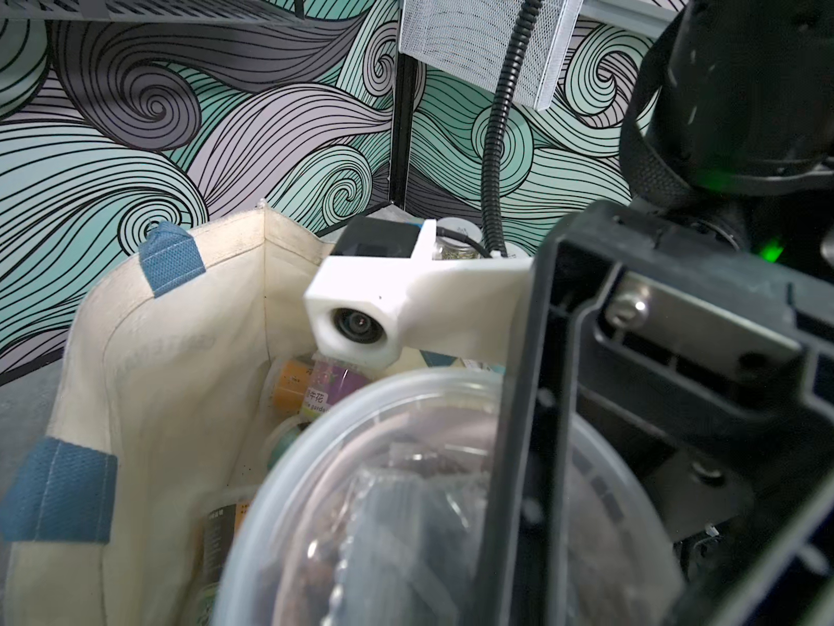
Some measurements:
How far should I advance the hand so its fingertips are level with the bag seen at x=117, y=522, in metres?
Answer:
0.04 m
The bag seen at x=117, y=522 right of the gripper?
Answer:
No
